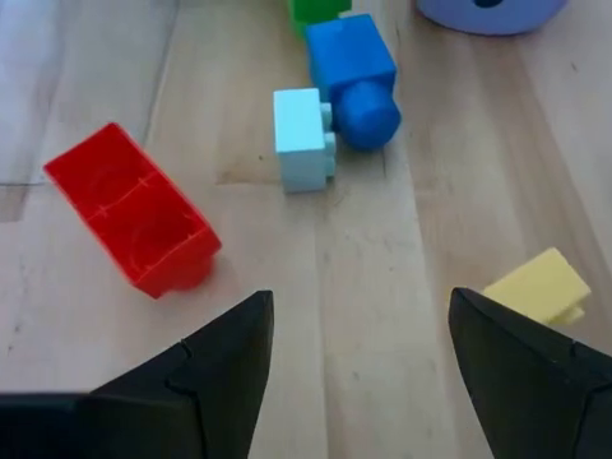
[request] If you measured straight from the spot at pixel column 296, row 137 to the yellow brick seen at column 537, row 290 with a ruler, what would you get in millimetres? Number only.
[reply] 103
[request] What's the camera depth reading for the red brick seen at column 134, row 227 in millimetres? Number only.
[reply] 156
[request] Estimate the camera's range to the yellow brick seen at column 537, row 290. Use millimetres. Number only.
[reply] 132
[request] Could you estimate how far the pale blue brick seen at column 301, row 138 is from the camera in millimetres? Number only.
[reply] 163
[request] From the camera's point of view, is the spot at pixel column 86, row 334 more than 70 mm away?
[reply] Yes.
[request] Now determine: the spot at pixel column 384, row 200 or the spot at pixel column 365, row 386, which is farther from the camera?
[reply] spot at pixel column 384, row 200
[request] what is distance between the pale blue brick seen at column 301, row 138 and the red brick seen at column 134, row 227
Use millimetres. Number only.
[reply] 71
